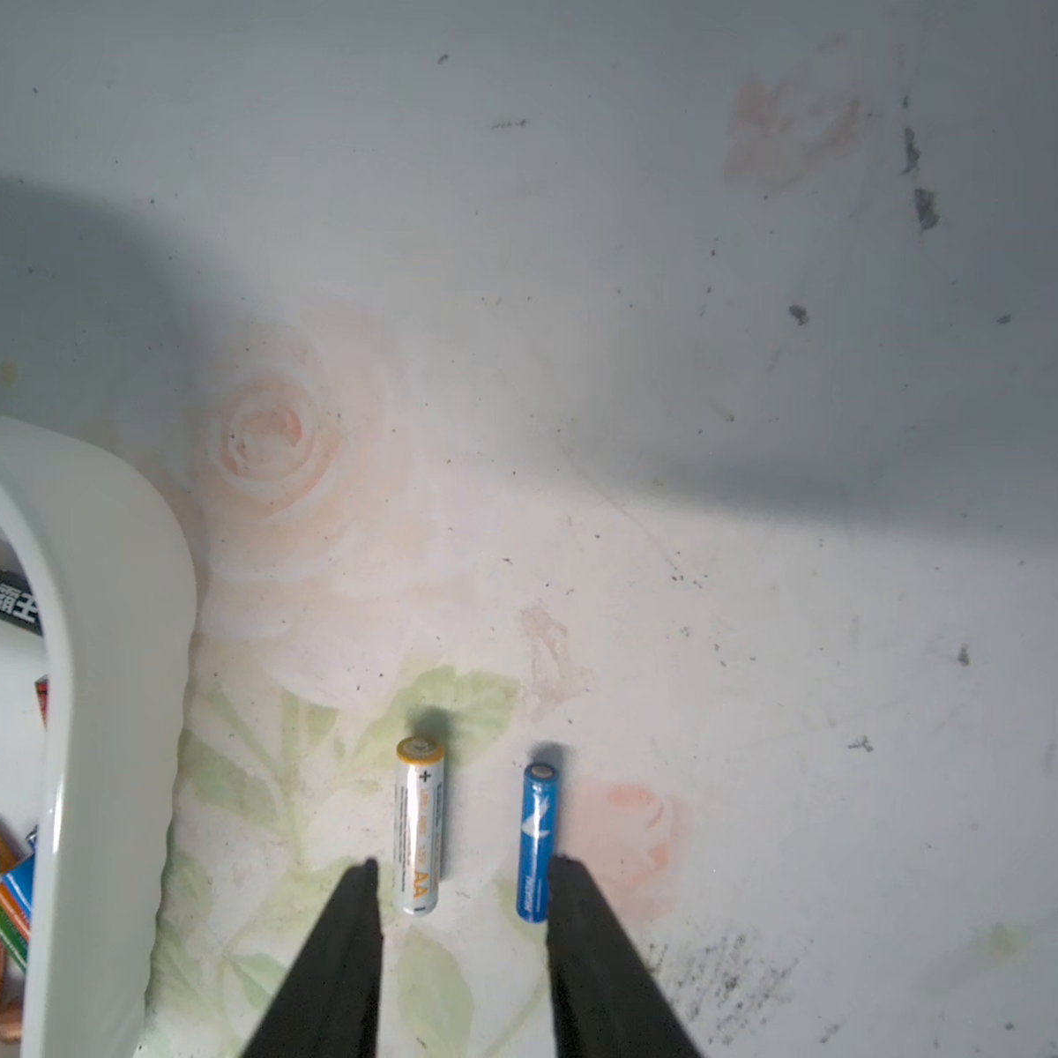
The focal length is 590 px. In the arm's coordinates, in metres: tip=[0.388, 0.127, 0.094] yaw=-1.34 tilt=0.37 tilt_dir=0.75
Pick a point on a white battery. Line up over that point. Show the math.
White battery: pixel (420, 825)
Going straight down, the gripper lands at: (500, 683)
Gap right in the picture ≈ -0.022 m
Gap up in the picture ≈ -0.038 m
Picture right, in the arm's axes = (cos(yaw), sin(yaw)) = (cos(-1.34), sin(-1.34)) = (0.229, -0.973)
Picture up, in the arm's axes = (-sin(yaw), cos(yaw)) = (0.973, 0.229)
Move = gap right * picture right + gap up * picture up = -0.022 * (0.229, -0.973) + (-0.038) * (0.973, 0.229) = (-0.042, 0.013) m
Target = tip + move = (0.388, 0.127) + (-0.042, 0.013) = (0.346, 0.140) m
Length of the move = sqrt((-0.042)^2 + 0.013^2) = 0.044 m
Lined up before moving (within 0.02 m)? 0.044 >= 0.02, so no
